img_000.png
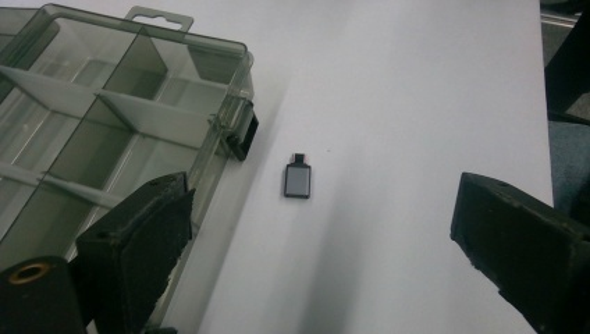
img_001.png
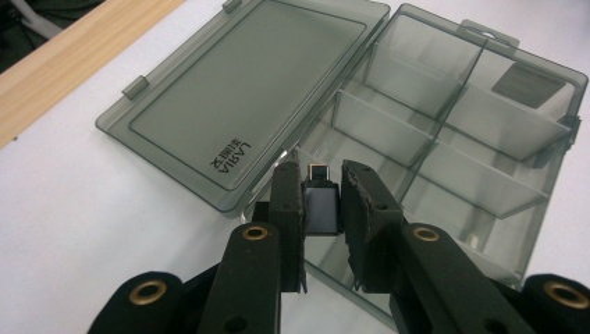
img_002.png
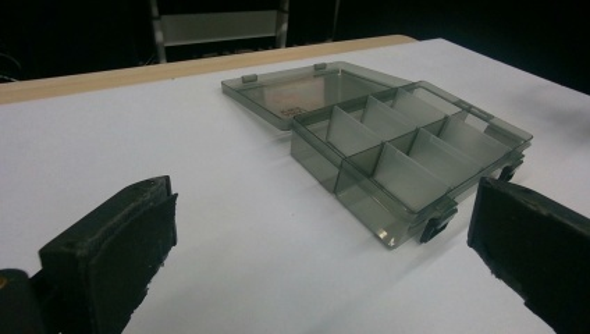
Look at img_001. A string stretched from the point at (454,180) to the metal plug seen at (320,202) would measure 13 centimetres.
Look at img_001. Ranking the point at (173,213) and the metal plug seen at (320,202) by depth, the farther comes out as the point at (173,213).
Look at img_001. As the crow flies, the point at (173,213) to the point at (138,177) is 4 centimetres.
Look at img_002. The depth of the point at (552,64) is 66 centimetres.
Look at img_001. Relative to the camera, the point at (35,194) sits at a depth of 21 centimetres.
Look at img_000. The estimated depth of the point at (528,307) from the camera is 7 centimetres.
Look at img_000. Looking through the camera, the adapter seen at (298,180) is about 17 centimetres away.
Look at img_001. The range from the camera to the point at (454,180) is 19 centimetres.
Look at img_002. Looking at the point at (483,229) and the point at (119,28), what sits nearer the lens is the point at (483,229).
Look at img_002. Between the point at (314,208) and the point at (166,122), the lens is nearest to the point at (314,208).
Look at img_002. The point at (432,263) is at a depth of 21 centimetres.
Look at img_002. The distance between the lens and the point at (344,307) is 18 centimetres.
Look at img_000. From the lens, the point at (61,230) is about 15 centimetres away.
